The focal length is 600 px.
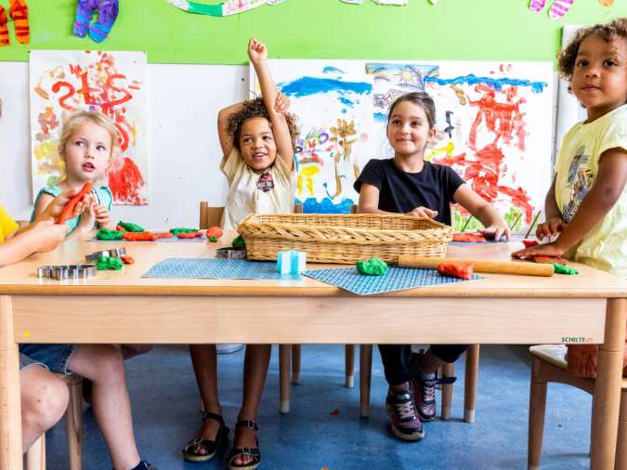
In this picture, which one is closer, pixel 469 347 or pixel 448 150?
pixel 469 347

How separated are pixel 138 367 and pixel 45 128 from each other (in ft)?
4.32

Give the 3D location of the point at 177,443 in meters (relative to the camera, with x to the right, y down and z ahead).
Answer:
(-0.41, 0.63, 1.80)

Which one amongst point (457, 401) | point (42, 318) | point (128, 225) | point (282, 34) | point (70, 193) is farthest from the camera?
point (282, 34)

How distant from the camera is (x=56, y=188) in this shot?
1928mm

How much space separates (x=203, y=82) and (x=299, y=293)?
7.19ft

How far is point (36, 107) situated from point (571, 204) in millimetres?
2538

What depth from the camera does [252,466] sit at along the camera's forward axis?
1.63m

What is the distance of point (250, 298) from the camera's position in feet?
3.36

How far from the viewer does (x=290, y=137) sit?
2382mm

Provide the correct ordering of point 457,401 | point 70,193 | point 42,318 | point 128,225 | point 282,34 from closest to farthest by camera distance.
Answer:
point 42,318
point 70,193
point 128,225
point 457,401
point 282,34

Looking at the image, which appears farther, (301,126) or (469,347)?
(301,126)

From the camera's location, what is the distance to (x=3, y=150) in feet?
9.78

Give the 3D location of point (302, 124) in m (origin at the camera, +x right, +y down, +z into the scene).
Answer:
(-0.06, -0.55, 2.95)

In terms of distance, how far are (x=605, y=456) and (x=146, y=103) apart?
2.52m

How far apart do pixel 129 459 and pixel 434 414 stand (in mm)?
1092

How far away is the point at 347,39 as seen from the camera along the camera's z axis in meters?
2.93

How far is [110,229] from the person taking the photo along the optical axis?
172 centimetres

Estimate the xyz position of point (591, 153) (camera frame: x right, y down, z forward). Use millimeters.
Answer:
(664, -194, 1436)

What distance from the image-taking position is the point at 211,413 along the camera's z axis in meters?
1.76

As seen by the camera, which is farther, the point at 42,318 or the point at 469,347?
the point at 469,347

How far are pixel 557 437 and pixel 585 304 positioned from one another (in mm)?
1036

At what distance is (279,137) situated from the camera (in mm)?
2278
